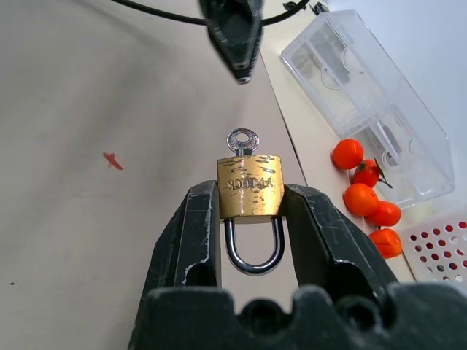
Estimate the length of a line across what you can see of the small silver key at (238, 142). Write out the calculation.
Physical size ≈ 1.3 cm
Opposite edges: (226, 142), (258, 142)
Apparent size = 258 − 226 = 32 px
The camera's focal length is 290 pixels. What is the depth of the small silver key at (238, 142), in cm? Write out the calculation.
Depth = focal length × physical size / apparent size = 290 × 1.3 / 32 = 11.8 cm
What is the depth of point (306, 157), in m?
0.35
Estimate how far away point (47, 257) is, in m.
0.14
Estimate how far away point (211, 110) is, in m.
0.28
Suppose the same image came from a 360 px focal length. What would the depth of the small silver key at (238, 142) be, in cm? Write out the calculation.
Depth = focal length × physical size / apparent size = 360 × 1.3 / 32 = 14.6 cm
